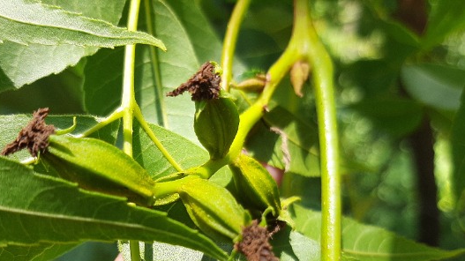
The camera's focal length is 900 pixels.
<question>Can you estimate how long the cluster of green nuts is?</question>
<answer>Roughly 4.1 cm.</answer>
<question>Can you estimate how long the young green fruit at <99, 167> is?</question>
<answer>Roughly 1.7 cm.</answer>
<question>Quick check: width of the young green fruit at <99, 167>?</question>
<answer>Close to 0.8 cm.</answer>
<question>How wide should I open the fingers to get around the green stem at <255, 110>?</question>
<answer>0.3 cm</answer>
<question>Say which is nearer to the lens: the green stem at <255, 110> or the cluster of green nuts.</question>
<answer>I'd say the cluster of green nuts.</answer>
